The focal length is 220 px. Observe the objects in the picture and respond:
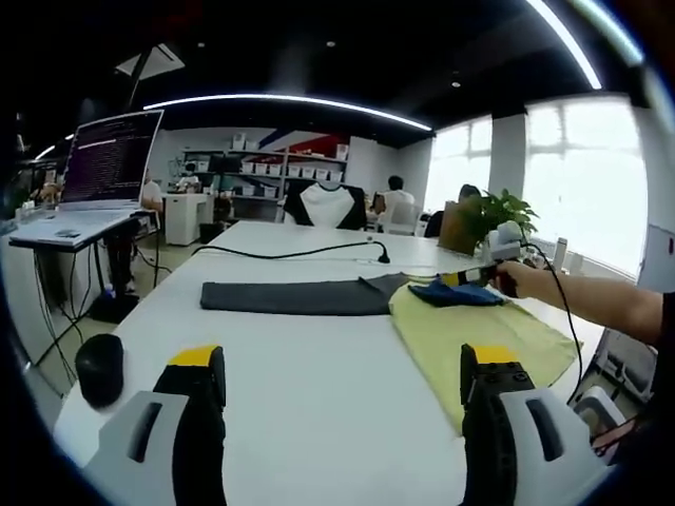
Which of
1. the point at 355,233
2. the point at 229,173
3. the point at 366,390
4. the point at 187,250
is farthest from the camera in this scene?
the point at 229,173

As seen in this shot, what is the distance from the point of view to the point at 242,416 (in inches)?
5.15

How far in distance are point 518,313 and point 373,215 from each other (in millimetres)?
2888

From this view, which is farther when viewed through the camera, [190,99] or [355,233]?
[190,99]

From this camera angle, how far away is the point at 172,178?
421.1 centimetres

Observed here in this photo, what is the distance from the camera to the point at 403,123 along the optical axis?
4.249 meters

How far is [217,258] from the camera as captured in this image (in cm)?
47.9

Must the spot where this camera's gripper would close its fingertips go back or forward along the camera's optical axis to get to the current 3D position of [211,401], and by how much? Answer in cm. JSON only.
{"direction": "back", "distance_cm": 6.5}

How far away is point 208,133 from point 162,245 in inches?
132.68

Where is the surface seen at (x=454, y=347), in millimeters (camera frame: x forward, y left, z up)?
(265, -155, -138)

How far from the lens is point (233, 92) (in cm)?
285.7

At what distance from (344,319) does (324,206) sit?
3.279ft

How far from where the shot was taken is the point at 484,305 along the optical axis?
0.413 meters

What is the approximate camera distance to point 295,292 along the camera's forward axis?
0.382 metres

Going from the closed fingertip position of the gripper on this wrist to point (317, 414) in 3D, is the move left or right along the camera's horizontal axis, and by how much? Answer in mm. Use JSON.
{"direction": "left", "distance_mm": 21}

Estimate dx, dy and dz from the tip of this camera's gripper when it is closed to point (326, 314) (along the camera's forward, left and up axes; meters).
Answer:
(0.206, 0.026, -0.049)

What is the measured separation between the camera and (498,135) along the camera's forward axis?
2.319m

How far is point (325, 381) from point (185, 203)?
133.25 inches

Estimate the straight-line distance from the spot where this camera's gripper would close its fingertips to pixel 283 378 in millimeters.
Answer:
117

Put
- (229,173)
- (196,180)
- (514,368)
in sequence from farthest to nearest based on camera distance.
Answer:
1. (196,180)
2. (229,173)
3. (514,368)

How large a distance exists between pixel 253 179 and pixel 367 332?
17.488 feet

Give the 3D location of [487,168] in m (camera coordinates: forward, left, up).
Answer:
(2.662, -2.143, 1.227)

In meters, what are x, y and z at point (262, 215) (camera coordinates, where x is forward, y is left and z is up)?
(5.019, 1.983, 0.824)

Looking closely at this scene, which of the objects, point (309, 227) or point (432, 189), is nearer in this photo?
point (309, 227)

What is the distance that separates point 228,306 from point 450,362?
0.320m

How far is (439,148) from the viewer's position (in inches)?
152.14

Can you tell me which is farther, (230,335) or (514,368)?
(230,335)
